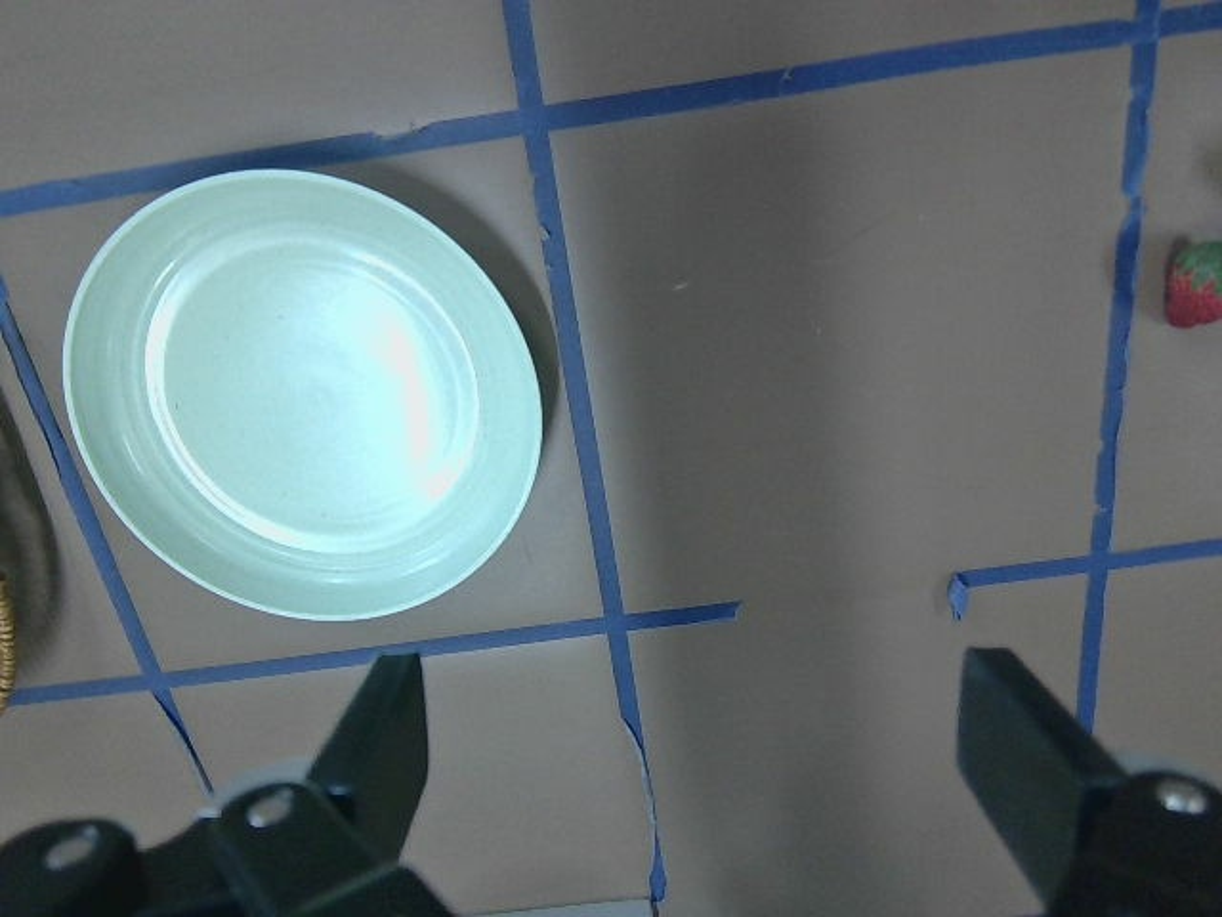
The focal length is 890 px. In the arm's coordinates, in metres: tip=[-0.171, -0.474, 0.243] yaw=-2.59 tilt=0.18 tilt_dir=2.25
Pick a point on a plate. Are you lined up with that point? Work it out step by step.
Plate: at (302, 386)
Spot straight below the gripper: (650, 334)
Gap right in the image: about -0.151 m
Gap up in the image: about -0.019 m
Image right, in the arm's axes = (cos(yaw), sin(yaw)) = (cos(-2.59), sin(-2.59)) = (-0.852, -0.524)
Image up, in the arm's axes = (-sin(yaw), cos(yaw)) = (0.524, -0.852)
Move = gap right * image right + gap up * image up = -0.151 * (-0.852, -0.524) + (-0.019) * (0.524, -0.852) = (0.119, 0.095) m
Goal = tip + move = (-0.171, -0.474) + (0.119, 0.095) = (-0.052, -0.379) m
Distance to move = sqrt(0.119^2 + 0.095^2) = 0.152 m
Lined up (within 0.02 m)? 0.152 >= 0.02, so no
